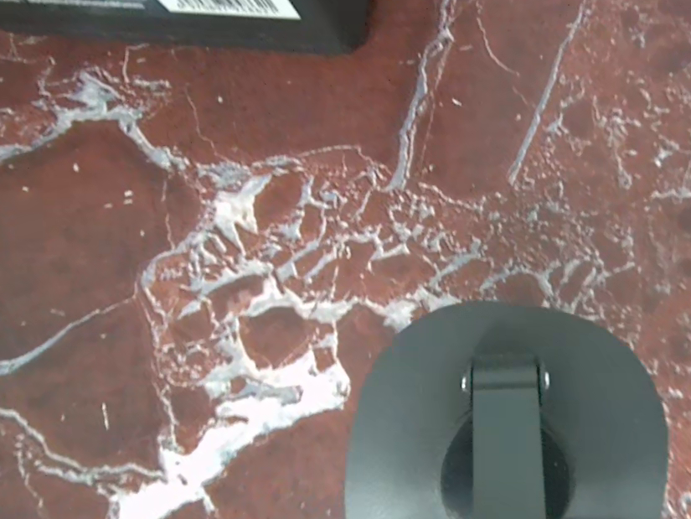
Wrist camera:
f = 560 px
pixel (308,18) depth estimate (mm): 194
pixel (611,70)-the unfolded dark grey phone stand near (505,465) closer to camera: unfolded dark grey phone stand near (505,465)
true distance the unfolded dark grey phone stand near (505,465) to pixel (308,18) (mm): 142
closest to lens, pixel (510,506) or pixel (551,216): pixel (510,506)
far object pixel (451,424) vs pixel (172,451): pixel (172,451)
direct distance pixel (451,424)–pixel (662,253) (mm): 100
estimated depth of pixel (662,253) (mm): 177
